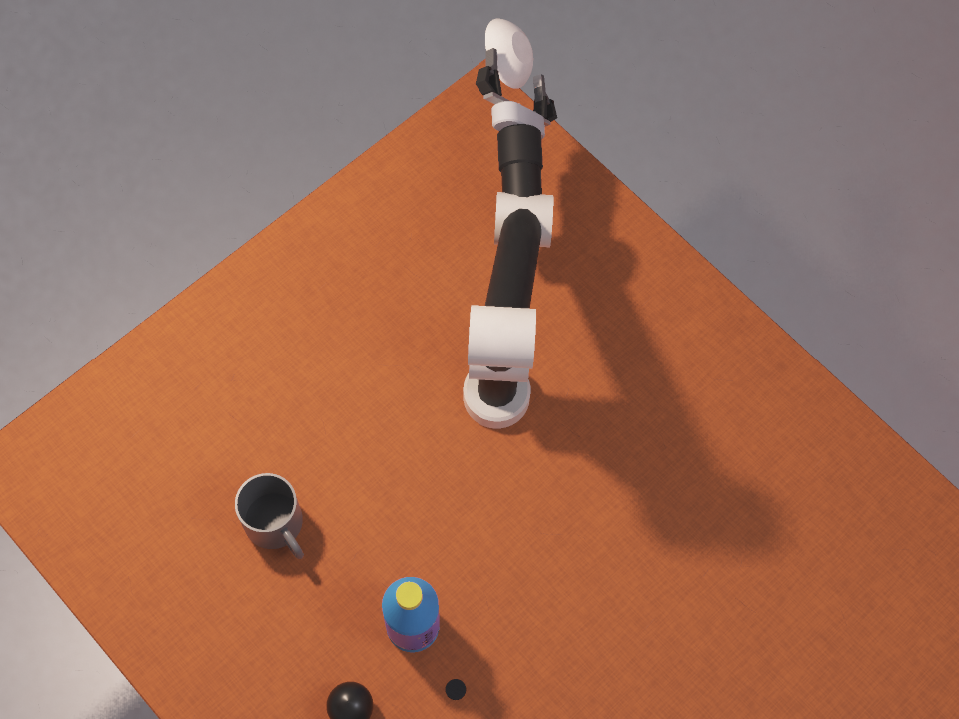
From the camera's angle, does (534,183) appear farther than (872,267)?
No

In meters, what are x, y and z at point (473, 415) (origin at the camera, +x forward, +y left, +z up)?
(1.875, 0.009, -0.074)

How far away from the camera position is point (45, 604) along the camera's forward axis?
8.878 ft

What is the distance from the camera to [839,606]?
5.911 ft

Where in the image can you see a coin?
(456, 689)

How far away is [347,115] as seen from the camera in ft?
10.303

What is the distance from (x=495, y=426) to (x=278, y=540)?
0.320m

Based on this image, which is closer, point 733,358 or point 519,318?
point 519,318

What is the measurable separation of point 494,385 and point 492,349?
0.223 meters

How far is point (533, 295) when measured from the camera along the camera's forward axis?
6.446 ft

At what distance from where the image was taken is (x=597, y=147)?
311.9 cm

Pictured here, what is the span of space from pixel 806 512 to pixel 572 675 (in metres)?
0.375

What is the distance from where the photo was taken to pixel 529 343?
1.573 metres

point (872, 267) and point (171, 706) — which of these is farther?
point (872, 267)

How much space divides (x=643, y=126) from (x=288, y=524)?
166.9cm

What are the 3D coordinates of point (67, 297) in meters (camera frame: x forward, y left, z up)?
(2.957, 0.857, 0.130)

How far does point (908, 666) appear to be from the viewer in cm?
177.4

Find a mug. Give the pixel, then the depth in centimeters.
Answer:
(270, 512), 183.3 centimeters

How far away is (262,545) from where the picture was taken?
1807 millimetres
